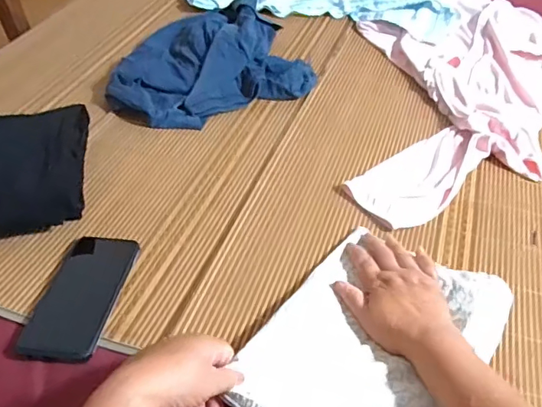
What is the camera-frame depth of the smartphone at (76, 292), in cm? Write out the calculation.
Edge pixels: (103, 238), (47, 361)
Actual size parallel to the image plane ≈ 15.0 cm
Size in the image = √((103 − 47)² + (361 − 238)²) = 135 px
Focal length ≈ 480 px
Distance = focal length × actual size ÷ size in the image = 480 × 15.0 ÷ 135 = 53.3 cm
